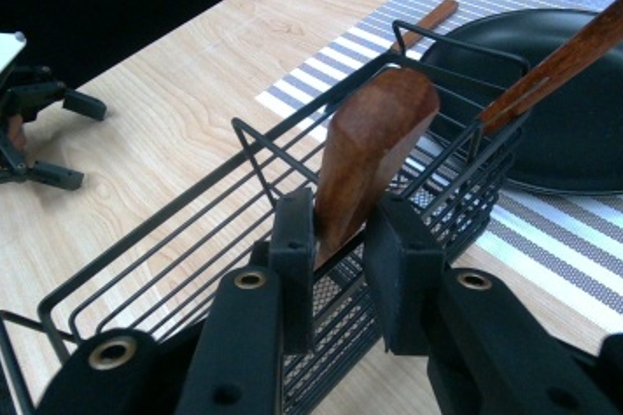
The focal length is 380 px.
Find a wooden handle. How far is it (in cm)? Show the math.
Pixel: (560, 62)
Endpoints: (565, 44), (583, 69)
Apparent span = sqrt((583 - 565)^2 + (69 - 44)^2) = 31 px
Physical span ≈ 1.1 cm
Depth = focal length * physical span / apparent span = 380 * 1.1 / 31 = 13.5 cm
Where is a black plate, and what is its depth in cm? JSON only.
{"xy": [595, 149], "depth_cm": 27.6}
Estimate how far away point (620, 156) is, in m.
0.267
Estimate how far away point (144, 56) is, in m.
0.478
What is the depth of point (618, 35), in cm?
11.5
